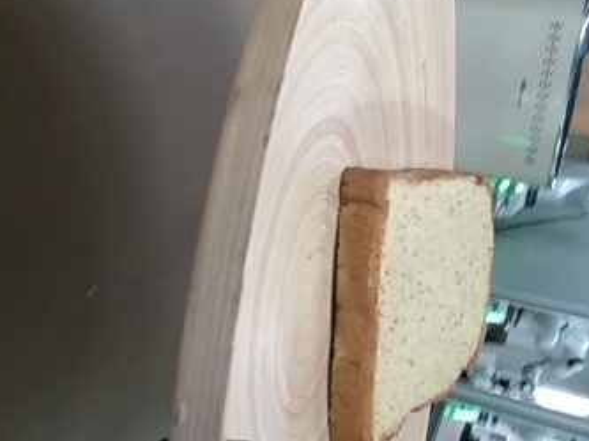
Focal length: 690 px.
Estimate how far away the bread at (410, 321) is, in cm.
26.5
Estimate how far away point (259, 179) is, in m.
0.12
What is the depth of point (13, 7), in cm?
22.6
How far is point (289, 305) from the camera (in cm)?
20.4
